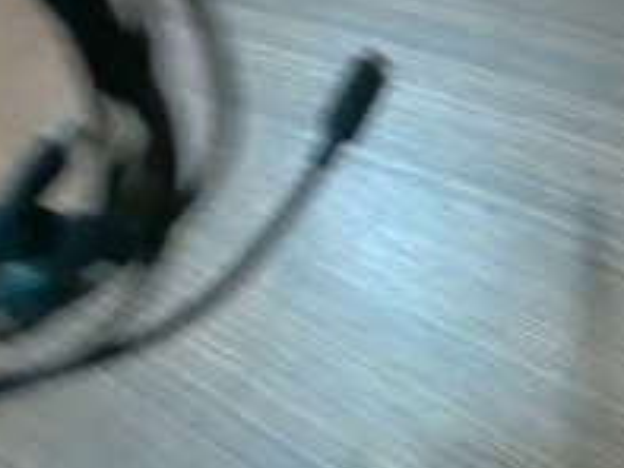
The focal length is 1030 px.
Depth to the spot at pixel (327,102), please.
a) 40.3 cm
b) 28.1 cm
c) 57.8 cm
a
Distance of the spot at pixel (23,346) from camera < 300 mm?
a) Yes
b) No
b
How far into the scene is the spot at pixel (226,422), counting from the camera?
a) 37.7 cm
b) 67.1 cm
a
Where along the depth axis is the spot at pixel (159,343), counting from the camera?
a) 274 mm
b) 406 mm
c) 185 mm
b
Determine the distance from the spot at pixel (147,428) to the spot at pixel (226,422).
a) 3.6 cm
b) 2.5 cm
a
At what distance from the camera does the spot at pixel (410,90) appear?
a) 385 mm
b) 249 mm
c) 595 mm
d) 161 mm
a
